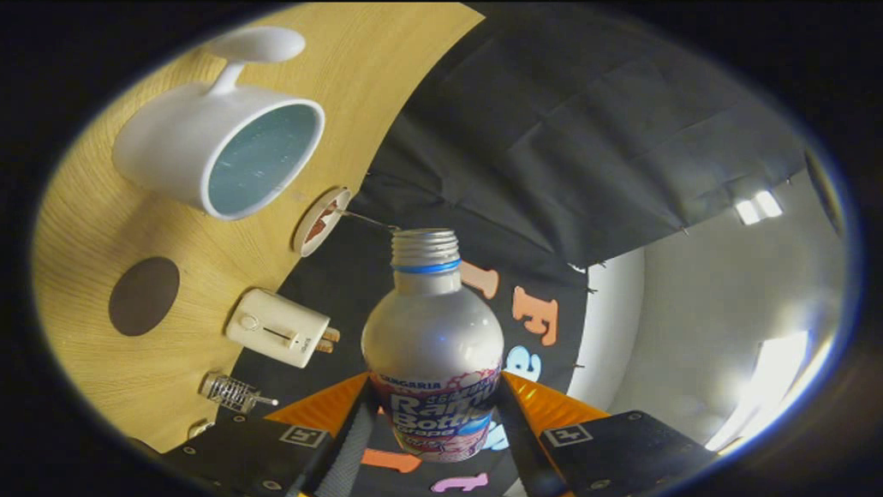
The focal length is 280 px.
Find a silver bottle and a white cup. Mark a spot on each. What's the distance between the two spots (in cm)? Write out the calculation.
Silver bottle: at (432, 336), depth ≈ 10.2 cm
White cup: at (218, 141), depth ≈ 5.8 cm
Offset across the image ≈ 9.8 cm
Depth offset = 10.2 − 5.8 = 4.4 cm
Straight-line distance = √(offset across the image² + depth offset²) = √(9.8² + 4.4²) = 10.7 cm
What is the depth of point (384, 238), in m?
0.94
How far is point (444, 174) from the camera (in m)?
0.88
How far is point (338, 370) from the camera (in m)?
0.78
